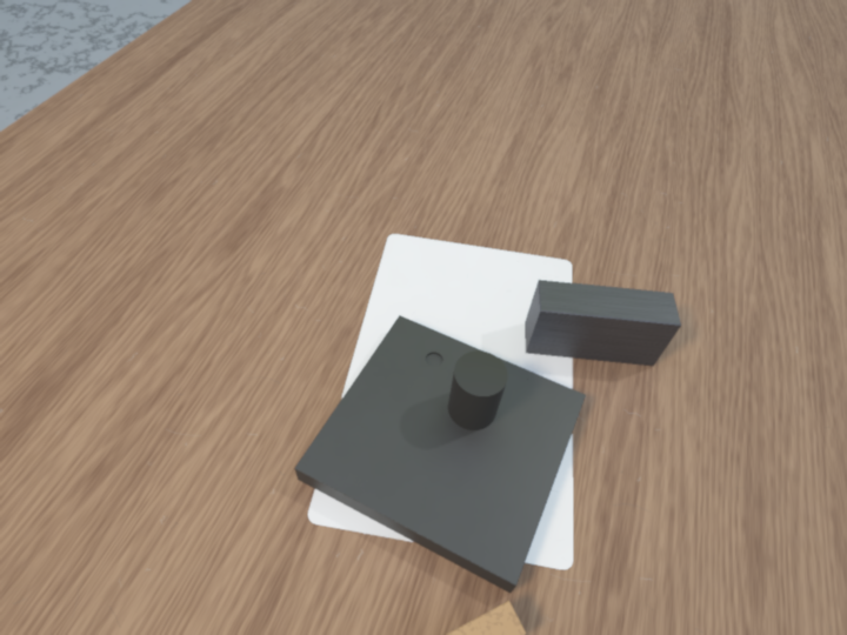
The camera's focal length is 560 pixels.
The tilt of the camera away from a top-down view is 38°.
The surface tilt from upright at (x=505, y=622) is 90°.
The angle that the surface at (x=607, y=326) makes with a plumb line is 0°.
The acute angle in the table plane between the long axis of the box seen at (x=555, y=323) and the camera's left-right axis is 5°.
